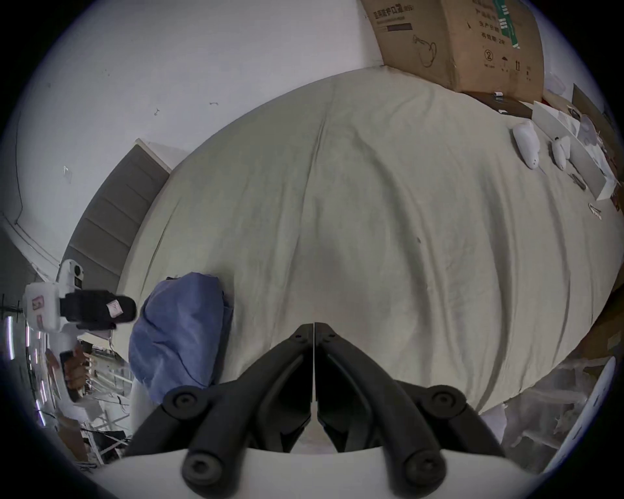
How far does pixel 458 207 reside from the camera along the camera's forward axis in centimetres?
15.6

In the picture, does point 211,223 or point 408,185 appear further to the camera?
point 211,223

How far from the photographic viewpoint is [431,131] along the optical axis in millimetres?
223

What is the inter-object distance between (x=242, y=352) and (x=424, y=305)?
0.617 ft

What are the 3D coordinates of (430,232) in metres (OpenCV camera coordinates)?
(0.118, -0.017, 0.159)

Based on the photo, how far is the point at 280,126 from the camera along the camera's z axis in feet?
1.421

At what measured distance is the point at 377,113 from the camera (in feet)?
0.977

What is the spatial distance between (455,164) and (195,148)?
1311 millimetres

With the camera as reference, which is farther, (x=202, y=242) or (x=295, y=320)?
(x=202, y=242)

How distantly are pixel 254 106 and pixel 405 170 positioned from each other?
985 millimetres

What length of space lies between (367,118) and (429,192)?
0.768 ft

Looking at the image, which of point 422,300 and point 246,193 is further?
point 246,193

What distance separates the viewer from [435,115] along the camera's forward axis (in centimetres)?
24.0

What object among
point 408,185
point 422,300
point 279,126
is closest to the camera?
point 422,300

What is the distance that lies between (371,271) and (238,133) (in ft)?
2.354

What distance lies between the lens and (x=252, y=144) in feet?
1.447

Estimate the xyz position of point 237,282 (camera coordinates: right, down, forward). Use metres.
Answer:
(-0.095, 0.042, 0.221)

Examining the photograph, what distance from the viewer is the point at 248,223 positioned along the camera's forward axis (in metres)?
0.268

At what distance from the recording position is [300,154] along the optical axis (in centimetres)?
30.9

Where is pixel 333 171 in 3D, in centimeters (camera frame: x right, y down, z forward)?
(3.1, -11.4, 25.0)

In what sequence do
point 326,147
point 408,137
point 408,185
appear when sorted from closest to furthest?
1. point 408,185
2. point 408,137
3. point 326,147

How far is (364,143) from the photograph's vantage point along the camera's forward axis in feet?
0.848

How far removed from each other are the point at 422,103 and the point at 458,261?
37.8cm
